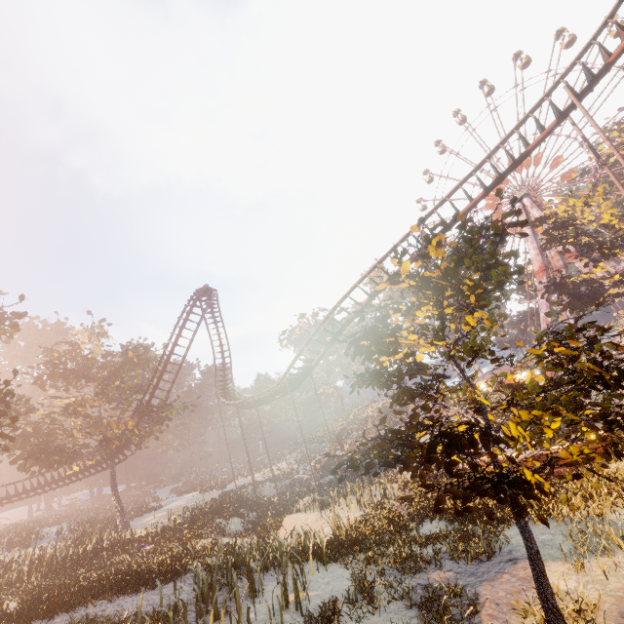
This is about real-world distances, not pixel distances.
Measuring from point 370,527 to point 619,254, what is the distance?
111 feet

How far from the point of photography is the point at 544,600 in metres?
5.57

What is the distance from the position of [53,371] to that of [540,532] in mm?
37320

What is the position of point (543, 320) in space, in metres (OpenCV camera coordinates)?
(33.77, 1.21, 45.50)

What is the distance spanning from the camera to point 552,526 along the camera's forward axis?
8984 mm

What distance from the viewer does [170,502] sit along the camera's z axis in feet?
147

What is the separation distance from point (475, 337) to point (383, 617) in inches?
271

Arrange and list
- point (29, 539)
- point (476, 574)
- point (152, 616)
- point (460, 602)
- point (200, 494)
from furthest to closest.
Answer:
point (200, 494) > point (29, 539) > point (152, 616) > point (476, 574) > point (460, 602)

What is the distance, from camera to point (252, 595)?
8.33m

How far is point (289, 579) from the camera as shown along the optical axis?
10.3 metres

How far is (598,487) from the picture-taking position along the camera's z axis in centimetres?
393

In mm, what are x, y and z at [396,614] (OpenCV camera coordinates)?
(1944, 6978, 7191)

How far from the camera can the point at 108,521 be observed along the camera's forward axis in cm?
3647

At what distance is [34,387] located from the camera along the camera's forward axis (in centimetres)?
5800

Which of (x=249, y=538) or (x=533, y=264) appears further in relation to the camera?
(x=533, y=264)

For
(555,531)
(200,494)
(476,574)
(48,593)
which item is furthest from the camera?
(200,494)

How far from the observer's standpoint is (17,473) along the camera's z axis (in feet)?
246

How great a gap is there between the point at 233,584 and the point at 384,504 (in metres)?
8.20

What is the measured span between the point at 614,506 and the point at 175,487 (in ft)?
222

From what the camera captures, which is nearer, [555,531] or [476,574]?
[476,574]

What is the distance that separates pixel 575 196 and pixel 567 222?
3.70 m

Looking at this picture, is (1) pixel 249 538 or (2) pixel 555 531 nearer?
(2) pixel 555 531

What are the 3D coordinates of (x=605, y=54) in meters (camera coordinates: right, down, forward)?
(13.74, -12.06, 14.59)
